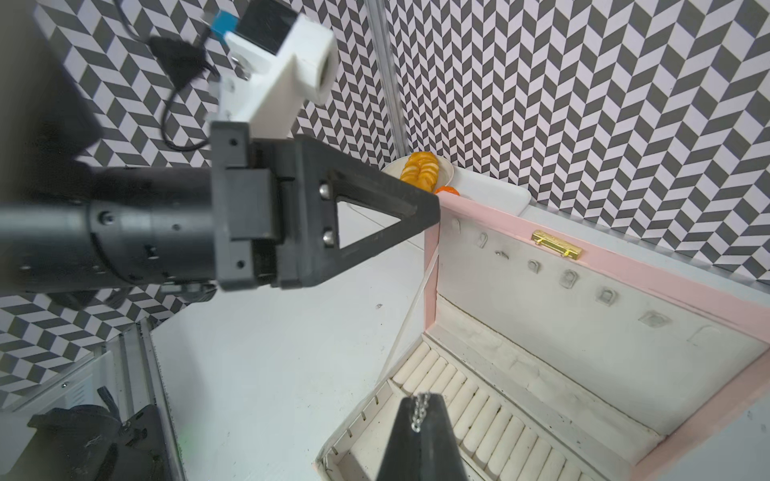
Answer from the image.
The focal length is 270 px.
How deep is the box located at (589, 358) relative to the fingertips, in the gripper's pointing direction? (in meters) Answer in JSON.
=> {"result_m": 0.097}
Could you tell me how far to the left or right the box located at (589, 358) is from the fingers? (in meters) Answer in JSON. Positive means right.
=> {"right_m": 0.149}
